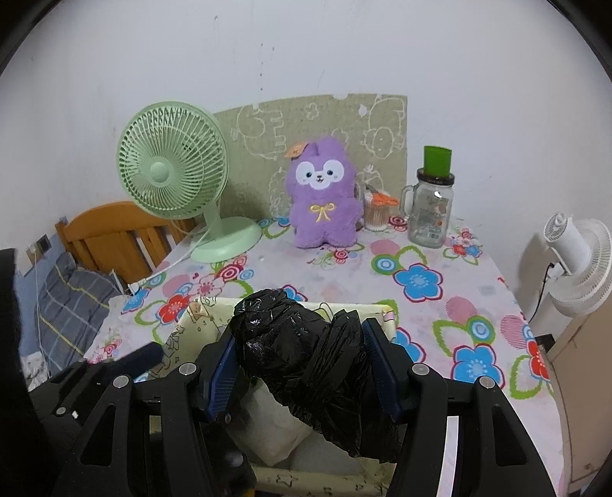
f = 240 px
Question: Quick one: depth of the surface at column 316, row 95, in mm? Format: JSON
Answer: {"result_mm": 418}

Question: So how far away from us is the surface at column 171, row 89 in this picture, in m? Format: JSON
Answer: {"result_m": 0.419}

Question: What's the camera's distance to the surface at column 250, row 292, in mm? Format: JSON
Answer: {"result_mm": 370}

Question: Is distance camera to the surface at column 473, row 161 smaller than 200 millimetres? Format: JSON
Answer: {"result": false}

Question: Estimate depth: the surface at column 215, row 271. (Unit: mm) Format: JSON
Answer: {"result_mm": 428}

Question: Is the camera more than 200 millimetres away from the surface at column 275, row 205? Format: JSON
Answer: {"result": true}

